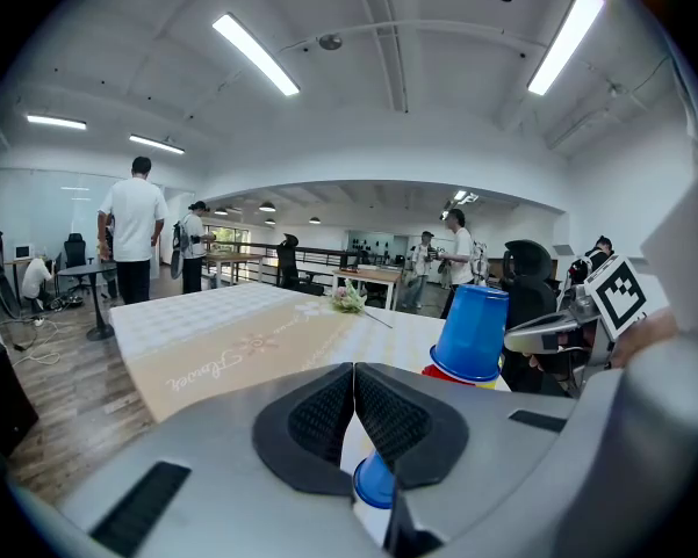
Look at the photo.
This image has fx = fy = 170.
Point 437,187 has a depth from the camera of 2178 mm.
Measured from the camera, point 302,232 is 4760 mm away.
In this image, the depth of point 504,263 is roughly 628 mm.
In this image, the depth of point 240,164 is roughly 3039 mm.
The range from the camera to point 229,320 is 494 mm.
The image puts point 282,341 at a depth of 436 mm.
